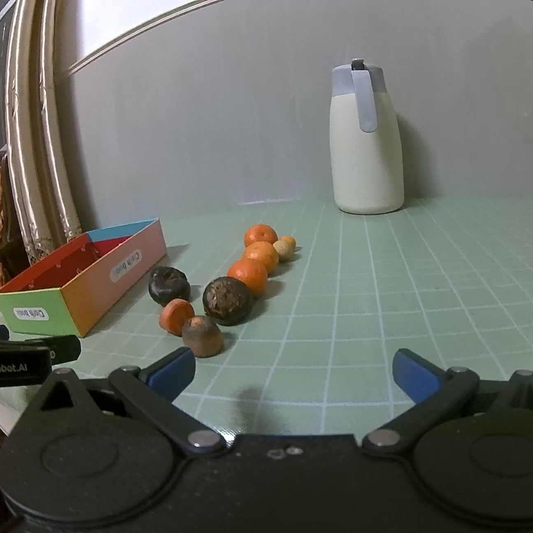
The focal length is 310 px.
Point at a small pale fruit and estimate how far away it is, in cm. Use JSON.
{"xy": [283, 247], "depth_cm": 37.0}
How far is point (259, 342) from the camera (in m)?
0.239
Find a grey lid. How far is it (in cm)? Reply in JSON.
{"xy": [342, 74], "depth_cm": 43.5}
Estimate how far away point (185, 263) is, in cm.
42.5
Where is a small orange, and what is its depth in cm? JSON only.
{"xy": [249, 271], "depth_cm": 28.9}
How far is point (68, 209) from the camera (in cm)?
73.6
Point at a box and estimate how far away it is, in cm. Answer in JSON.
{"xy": [67, 291], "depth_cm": 24.9}
